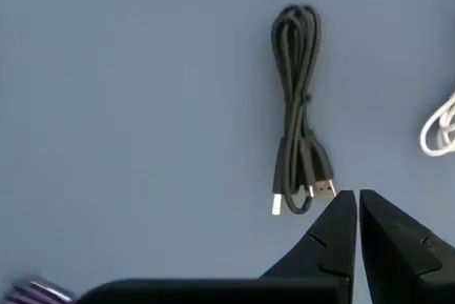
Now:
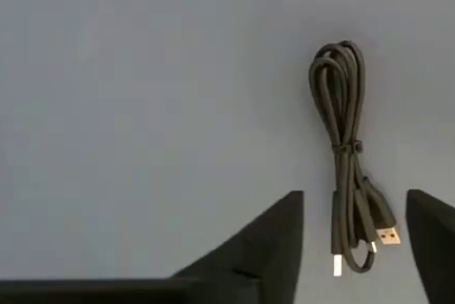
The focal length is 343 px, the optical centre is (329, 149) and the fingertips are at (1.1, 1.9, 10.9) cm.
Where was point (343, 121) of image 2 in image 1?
[297, 75]
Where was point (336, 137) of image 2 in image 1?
[289, 88]
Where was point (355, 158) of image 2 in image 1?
[304, 109]
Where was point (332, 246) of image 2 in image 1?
[274, 185]
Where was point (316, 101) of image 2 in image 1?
[276, 53]
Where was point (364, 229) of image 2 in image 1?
[304, 175]
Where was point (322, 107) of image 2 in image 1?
[280, 60]
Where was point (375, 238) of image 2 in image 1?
[313, 186]
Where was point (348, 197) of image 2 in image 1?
[293, 144]
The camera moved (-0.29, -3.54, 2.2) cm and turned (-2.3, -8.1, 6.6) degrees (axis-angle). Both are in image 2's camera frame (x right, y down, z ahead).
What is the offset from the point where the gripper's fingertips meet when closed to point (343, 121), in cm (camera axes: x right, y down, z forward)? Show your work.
In image 1: (297, 75)
Lens distortion: small
Corrected for the turn = (297, 75) rotated by (2.3, 8.1, -6.6) degrees = (336, 62)
Shift in y = 62 - 121 = -59 px
Pixels from centre = 62 - 149 = -87 px
Depth = (focal length · move down - pixels from centre · move ahead) / shift = (343 · (-3.54) - (-87) · 2.2) / (-59) = (-1214.22 - (-191.4)) / (-59) = -1022.82 / (-59) = 17.3 cm
Right of the camera = (x - centre x) · depth / focal length = (343 - 329) · 17.3 / 343 = 0.7 cm
Down from the camera = (y - centre y) · depth / focal length = (121 - 149) · 17.3 / 343 = -1.4 cm
Offset = (right, down, depth) - fingertips = (0.7, -1.4, 17.3) - (1.1, 1.9, 10.9) = (-0.4, -3.3, 6.4) cm
Between the fingers? no
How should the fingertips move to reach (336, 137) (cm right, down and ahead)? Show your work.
In image 1: (289, 88)
Lens distortion: small
Corrected for the turn = (289, 88) rotated by (2.3, 8.1, -6.6) degrees = (330, 76)
Shift in y = 76 - 137 = -61 px
Pixels from centre = 76 - 149 = -73 px
Depth = (focal length · move down - pixels from centre · move ahead) / shift = (343 · (-3.54) - (-73) · 2.2) / (-61) = (-1214.22 - (-160.6)) / (-61) = -1053.62 / (-61) = 17.3 cm
Right of the camera = (x - centre x) · depth / focal length = (336 - 329) · 17.3 / 343 = 0.4 cm
Down from the camera = (y - centre y) · depth / focal length = (137 - 149) · 17.3 / 343 = -0.6 cm
Offset = (right, down, depth) - fingertips = (0.4, -0.6, 17.3) - (1.1, 1.9, 10.9) = (-0.7, -2.5, 6.4) cm
Between the fingers? no
